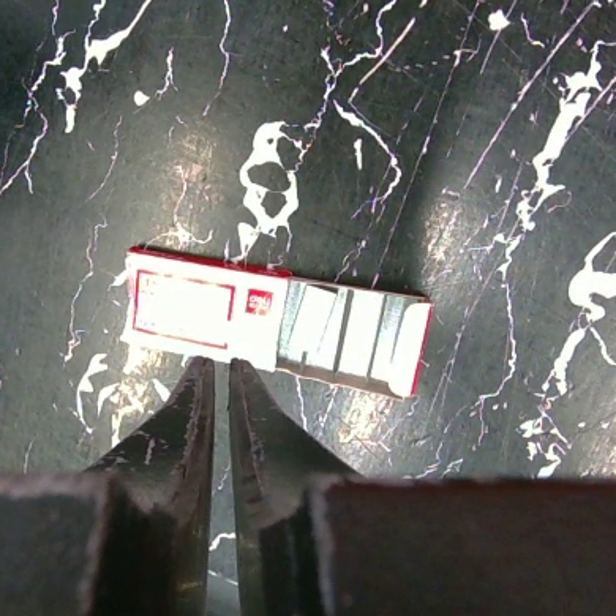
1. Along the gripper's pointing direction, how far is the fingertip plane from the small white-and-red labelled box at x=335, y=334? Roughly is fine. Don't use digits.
Six centimetres
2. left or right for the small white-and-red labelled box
Right
